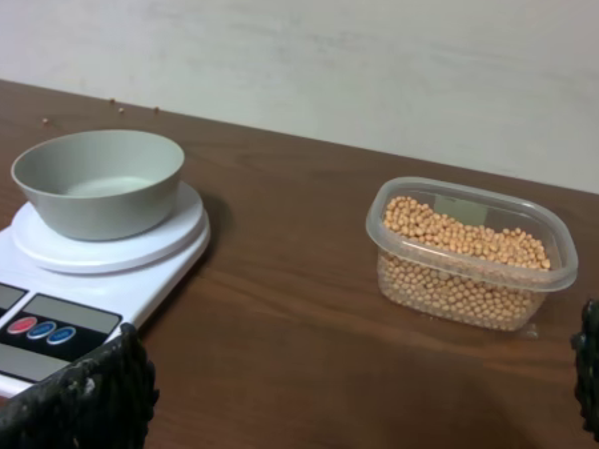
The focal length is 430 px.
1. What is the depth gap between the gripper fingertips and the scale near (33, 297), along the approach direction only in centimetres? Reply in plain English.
The scale near (33, 297): 17 centimeters.
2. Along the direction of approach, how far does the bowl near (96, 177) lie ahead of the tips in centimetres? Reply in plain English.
Roughly 28 centimeters.
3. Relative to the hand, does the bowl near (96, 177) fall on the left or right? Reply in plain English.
Should be left.
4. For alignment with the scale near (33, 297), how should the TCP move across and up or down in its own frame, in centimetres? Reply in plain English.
Move the gripper 22 centimeters left and 11 centimeters down.
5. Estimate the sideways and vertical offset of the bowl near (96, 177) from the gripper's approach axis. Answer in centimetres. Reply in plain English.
The in-plane displacement from the gripper axis to the bowl near (96, 177) amounts to 23 centimeters left and 6 centimeters down.
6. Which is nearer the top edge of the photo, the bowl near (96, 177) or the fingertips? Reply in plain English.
The bowl near (96, 177) is nearer the top of the photo than the fingertips.
